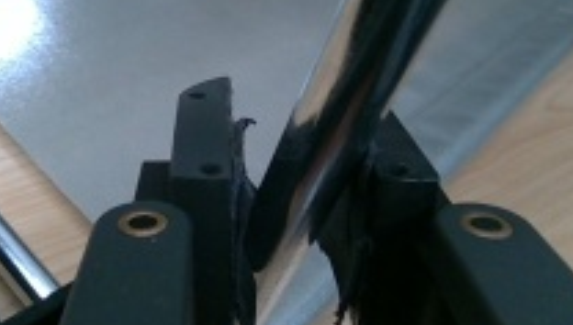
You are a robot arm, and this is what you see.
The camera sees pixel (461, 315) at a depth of 6.9 centimetres.
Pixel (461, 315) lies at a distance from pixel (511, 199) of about 18.8 centimetres.
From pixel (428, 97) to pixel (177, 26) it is 11.7 centimetres.
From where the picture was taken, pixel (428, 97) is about 27.7 centimetres away.
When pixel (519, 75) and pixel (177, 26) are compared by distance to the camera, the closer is pixel (177, 26).
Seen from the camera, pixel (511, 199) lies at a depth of 24.5 centimetres.
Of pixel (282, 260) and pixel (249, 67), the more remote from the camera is pixel (249, 67).
